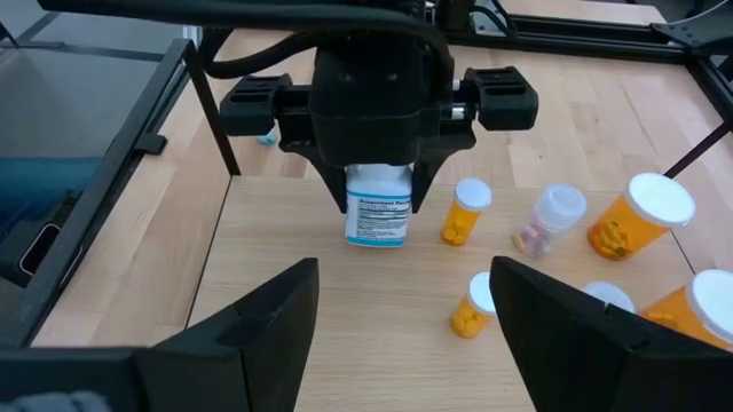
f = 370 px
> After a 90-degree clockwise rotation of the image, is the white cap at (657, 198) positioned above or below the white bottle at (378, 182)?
Below.
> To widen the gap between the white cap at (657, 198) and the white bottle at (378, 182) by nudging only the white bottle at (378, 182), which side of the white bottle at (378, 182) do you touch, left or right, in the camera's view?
Right.
